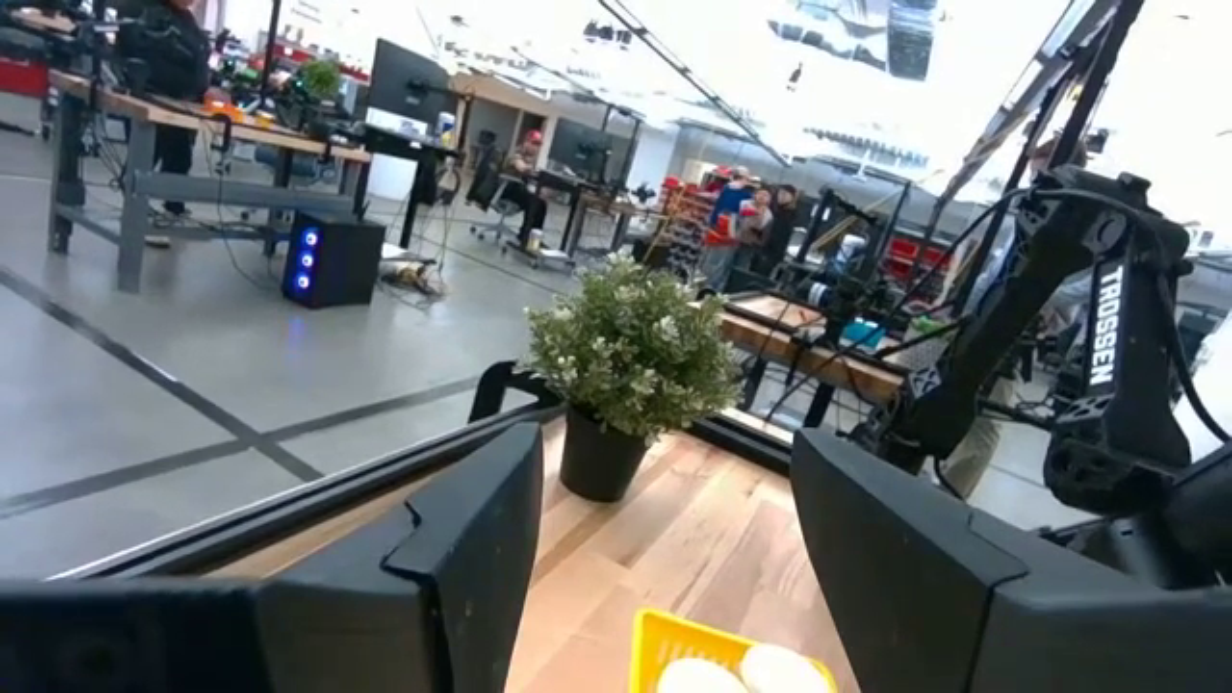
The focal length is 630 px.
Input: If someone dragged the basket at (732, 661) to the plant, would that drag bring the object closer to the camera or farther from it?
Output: farther
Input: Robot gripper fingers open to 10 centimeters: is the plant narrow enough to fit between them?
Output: no
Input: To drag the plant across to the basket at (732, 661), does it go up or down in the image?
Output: down
